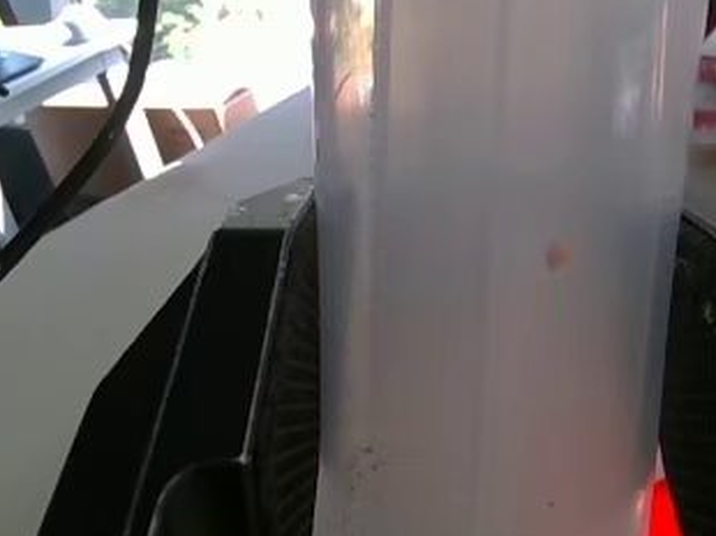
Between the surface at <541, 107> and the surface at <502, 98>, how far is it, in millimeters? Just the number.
3

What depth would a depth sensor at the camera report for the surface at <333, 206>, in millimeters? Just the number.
84

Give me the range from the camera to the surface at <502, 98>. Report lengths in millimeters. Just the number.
73

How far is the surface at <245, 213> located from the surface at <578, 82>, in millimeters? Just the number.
32

